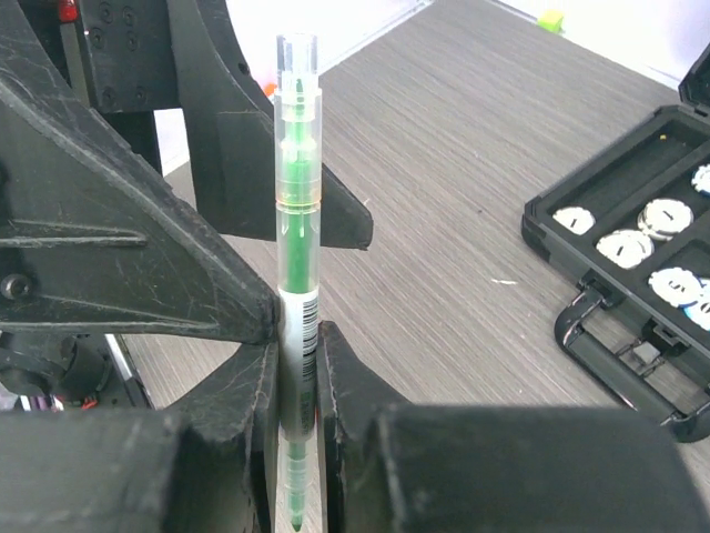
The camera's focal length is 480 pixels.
(1) What's the range from the camera to the point at x=59, y=170 in inches? A rough figure will do.
Solution: approx. 4 inches
(2) How far is the point at x=217, y=80 from where the picture was taken in inches? A rough figure will do.
Solution: approx. 7 inches
(3) Find out if the point at x=515, y=359 is farther than 41 inches from the camera
Solution: nope
(4) Checking: how far is the point at x=414, y=333 from the point at x=59, y=170 in inches? A rough figure will do.
Solution: approx. 16 inches
